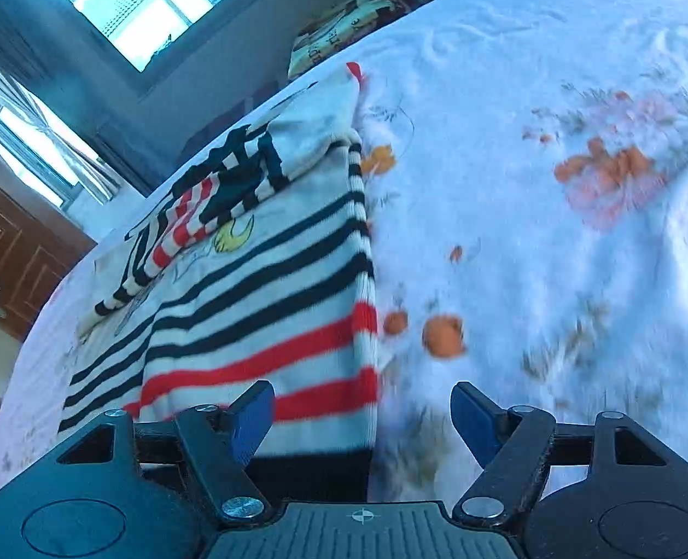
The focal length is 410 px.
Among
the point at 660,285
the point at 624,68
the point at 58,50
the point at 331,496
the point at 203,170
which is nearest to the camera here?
the point at 660,285

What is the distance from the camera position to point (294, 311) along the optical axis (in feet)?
0.817

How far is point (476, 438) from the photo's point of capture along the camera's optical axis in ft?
0.337

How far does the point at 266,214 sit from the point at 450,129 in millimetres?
172

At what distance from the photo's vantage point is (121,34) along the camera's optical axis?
1.677 m

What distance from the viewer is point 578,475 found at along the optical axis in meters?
0.101

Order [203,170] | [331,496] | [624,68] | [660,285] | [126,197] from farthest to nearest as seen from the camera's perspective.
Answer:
[126,197], [203,170], [624,68], [331,496], [660,285]

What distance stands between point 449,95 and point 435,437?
28.4 centimetres

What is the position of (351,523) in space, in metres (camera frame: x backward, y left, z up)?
(-0.053, -0.001, -0.036)

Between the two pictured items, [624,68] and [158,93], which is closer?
[624,68]

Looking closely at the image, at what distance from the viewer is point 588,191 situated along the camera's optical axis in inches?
7.14

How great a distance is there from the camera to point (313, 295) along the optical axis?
0.812ft

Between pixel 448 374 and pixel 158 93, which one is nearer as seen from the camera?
pixel 448 374

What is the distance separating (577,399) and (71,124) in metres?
2.305

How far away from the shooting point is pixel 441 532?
49 millimetres

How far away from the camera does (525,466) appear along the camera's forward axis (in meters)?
0.065

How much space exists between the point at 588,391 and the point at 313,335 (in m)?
0.146

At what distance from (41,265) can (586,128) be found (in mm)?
2785

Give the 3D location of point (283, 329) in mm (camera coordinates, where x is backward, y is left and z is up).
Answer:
(-246, 37, -30)

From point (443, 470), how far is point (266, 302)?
16.7 cm

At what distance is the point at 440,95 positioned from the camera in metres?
0.330

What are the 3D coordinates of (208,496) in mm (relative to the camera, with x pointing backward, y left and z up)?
(-59, 23, -36)

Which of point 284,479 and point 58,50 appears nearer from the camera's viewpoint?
point 284,479
